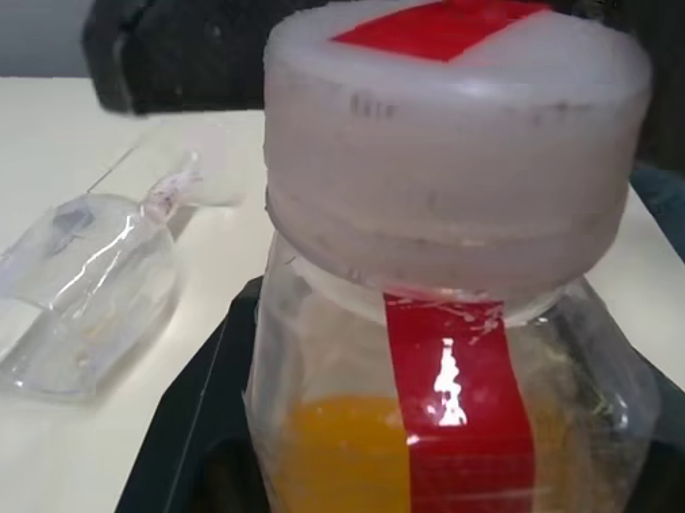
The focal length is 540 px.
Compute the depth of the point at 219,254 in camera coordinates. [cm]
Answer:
32.5 cm from the camera.
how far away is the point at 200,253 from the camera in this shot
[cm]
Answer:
Looks like 32.7 cm.
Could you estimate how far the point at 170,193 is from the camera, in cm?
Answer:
The depth is 35.1 cm.
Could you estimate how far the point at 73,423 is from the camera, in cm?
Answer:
The camera is 23.3 cm from the point at 73,423.
